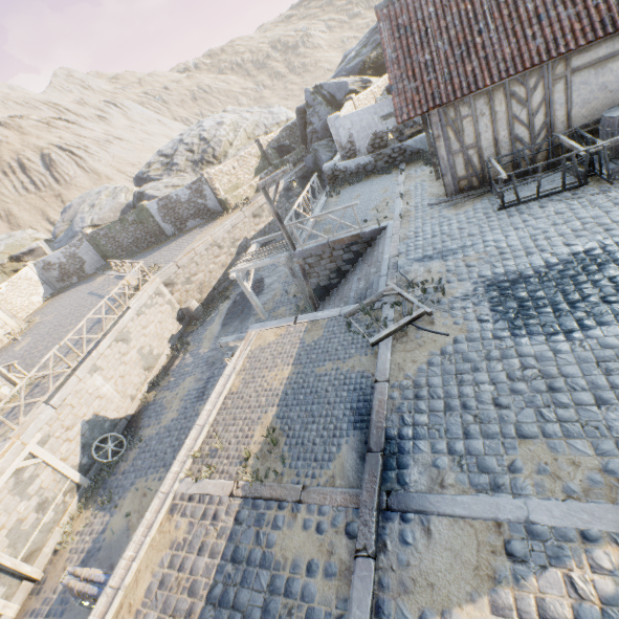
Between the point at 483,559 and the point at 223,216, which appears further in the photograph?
the point at 223,216

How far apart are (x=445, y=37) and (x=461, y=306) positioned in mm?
8368

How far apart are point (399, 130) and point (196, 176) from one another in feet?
67.9

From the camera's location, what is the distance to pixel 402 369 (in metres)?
6.66

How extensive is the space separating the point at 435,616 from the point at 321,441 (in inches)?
112

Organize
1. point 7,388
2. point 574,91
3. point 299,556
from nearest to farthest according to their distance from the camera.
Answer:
point 299,556
point 574,91
point 7,388

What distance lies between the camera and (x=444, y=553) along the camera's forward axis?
420 cm

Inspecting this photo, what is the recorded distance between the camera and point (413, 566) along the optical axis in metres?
4.24

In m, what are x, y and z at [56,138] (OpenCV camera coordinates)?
(-41.74, -28.15, 53.91)

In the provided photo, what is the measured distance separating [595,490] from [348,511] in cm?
309

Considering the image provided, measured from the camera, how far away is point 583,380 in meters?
5.06

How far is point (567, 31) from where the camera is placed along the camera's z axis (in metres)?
8.32

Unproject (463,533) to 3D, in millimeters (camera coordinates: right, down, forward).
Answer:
(1913, 2783, 4274)

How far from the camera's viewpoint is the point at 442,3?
982 centimetres

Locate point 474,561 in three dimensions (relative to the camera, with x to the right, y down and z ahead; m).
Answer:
(1.93, 2.95, 4.03)

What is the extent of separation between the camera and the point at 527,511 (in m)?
4.17

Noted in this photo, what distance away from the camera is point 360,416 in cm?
626

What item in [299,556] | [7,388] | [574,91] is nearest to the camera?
[299,556]

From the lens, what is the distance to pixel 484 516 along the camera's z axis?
170 inches

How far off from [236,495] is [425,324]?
5038mm

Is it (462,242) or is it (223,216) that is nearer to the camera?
(462,242)

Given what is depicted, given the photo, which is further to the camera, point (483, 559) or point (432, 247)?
point (432, 247)

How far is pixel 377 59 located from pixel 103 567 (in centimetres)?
3482
